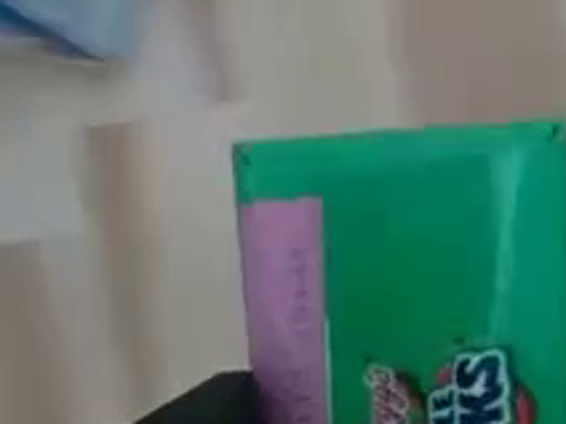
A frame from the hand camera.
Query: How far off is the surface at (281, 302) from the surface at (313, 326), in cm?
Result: 0.5 cm
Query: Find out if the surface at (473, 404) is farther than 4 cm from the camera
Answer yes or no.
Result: yes
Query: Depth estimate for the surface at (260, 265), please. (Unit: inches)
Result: 3.9 in
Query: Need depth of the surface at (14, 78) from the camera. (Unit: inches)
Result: 9.1 in
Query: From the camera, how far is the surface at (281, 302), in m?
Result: 0.098 m
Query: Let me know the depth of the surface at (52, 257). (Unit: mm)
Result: 227 mm
